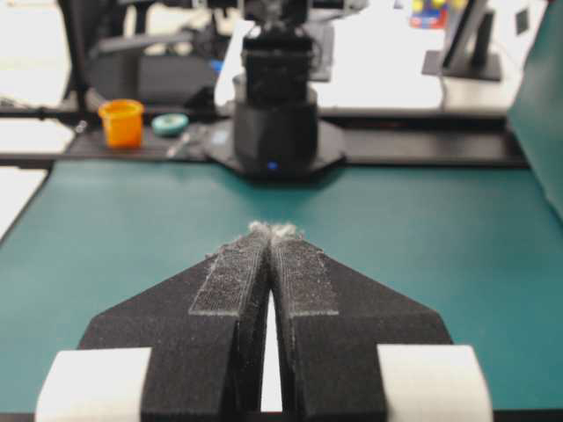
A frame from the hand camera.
The orange cup at (x=121, y=120) is how far from the camera? Roughly is fine.
Answer:
~33 inches
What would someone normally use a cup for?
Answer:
Holding drinks
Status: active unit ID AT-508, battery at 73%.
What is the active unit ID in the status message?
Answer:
AT-508
Compute the norm of the vector from the point at (x=480, y=54) to pixel (x=19, y=187). Roughly is fine.
Answer:
~42 inches
Which has the larger depth value, the point at (x=480, y=54) or pixel (x=524, y=323)?
Answer:
the point at (x=480, y=54)
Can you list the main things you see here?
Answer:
Orange cup, black robot base, teal table, gripper fingers
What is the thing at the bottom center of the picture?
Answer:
The robot's black gripper fingers
